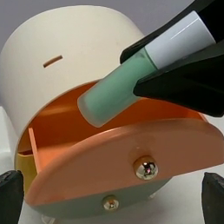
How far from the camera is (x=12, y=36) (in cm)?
44.1

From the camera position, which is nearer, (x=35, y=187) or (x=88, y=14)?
(x=35, y=187)

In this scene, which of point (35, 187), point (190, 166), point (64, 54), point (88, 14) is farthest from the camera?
point (88, 14)

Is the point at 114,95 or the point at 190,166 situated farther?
the point at 190,166

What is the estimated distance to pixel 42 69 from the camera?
1.194 ft

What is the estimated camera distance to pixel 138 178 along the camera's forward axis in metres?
0.328

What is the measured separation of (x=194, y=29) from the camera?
0.820 ft

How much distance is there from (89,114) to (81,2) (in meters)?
0.404

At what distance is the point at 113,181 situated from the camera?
32.0 centimetres

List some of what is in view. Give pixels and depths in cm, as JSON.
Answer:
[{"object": "mint-green bottle", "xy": [112, 94], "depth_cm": 26.8}]

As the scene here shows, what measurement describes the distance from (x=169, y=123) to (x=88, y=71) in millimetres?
98

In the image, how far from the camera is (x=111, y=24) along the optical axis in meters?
0.422

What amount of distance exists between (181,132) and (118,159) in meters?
0.061

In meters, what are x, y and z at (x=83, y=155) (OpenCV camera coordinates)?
(-0.023, 0.036, 0.284)

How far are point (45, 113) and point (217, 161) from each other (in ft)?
0.618

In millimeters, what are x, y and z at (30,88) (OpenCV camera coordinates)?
(-86, -24, 363)

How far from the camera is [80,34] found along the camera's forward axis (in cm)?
39.6

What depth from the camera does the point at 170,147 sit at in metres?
0.314
